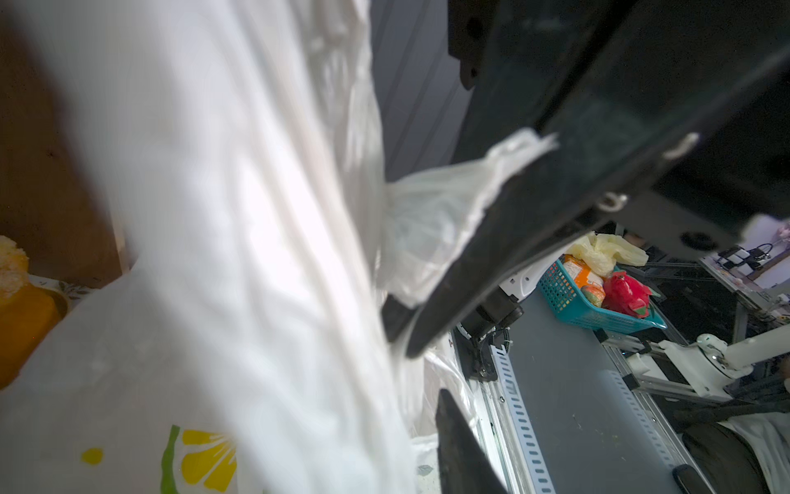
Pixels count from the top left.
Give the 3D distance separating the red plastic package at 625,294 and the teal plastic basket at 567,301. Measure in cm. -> ~13.3 cm.
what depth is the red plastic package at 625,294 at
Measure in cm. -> ~67.4 cm.
